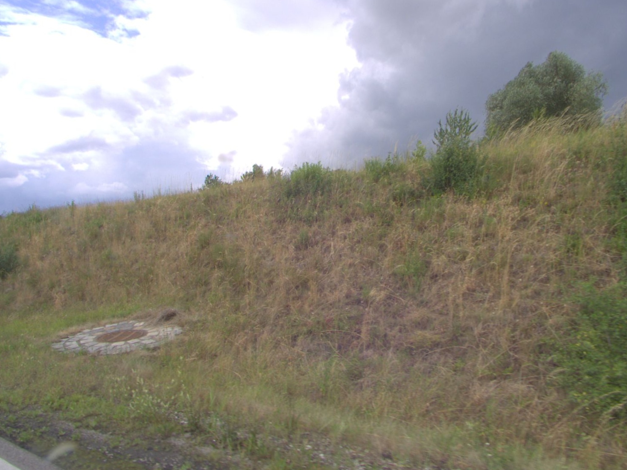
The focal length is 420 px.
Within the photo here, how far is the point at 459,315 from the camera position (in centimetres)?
603

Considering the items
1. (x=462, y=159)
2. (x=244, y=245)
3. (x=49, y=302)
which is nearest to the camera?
(x=462, y=159)

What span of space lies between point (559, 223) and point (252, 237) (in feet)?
21.8

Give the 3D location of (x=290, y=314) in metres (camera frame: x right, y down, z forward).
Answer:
(-0.41, 1.33, 7.32)

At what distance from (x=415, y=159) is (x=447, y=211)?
4.11 meters

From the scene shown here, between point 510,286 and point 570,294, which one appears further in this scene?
point 510,286

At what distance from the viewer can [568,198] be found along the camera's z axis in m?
7.42

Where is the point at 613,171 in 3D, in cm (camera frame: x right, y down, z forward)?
(555, -113, 758)

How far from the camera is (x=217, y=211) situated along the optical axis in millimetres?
12557

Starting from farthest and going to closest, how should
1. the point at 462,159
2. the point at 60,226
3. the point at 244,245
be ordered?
the point at 60,226
the point at 244,245
the point at 462,159

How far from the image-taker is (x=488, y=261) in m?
6.70

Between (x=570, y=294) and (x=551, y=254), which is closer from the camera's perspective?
(x=570, y=294)

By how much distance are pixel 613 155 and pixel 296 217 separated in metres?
6.72

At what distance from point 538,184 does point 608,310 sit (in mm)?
3862

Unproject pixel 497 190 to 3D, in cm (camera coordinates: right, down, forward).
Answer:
(368, -86, 825)

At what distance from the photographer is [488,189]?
838cm

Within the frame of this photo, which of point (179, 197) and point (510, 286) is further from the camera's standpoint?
point (179, 197)

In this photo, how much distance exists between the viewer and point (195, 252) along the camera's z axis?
10339mm

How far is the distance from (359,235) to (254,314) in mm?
2703

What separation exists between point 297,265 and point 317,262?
0.51 m

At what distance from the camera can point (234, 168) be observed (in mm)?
14090

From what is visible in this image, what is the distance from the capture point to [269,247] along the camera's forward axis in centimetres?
963

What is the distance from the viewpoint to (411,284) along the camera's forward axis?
6.85 m
